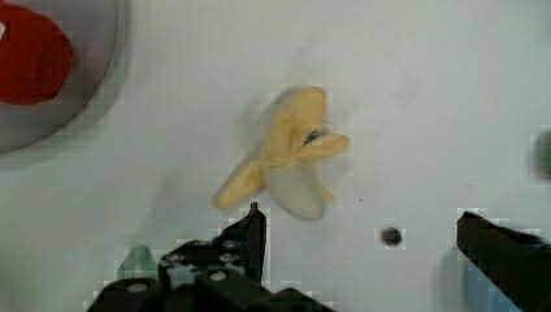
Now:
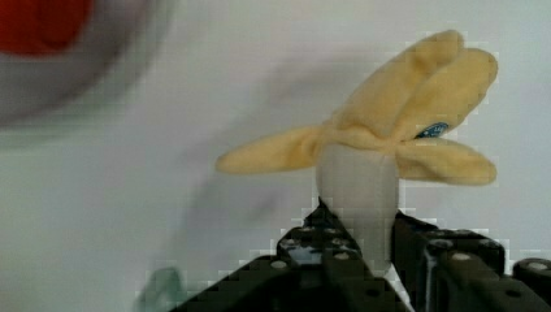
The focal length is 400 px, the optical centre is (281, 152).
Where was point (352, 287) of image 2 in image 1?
on the gripper
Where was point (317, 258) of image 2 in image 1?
on the gripper
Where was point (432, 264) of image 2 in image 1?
on the gripper
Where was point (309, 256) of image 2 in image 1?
on the gripper
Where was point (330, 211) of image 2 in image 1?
on the gripper
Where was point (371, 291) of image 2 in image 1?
on the gripper
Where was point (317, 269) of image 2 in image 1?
on the gripper
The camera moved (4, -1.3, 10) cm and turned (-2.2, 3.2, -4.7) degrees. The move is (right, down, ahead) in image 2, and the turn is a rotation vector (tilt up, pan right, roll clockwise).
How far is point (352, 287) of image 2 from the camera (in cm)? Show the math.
Match in image 1: it moves with the camera, so can't triangulate
Depth by eye ≈ 8.8 cm
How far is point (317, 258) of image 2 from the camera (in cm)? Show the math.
Match in image 1: it moves with the camera, so can't triangulate
Depth by eye ≈ 11.2 cm
